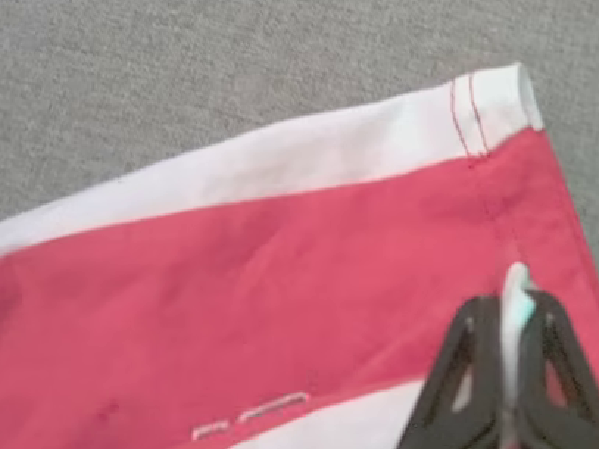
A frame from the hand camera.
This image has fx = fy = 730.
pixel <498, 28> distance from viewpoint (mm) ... 204
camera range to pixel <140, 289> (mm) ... 192
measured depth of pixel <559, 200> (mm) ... 174
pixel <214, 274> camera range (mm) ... 189
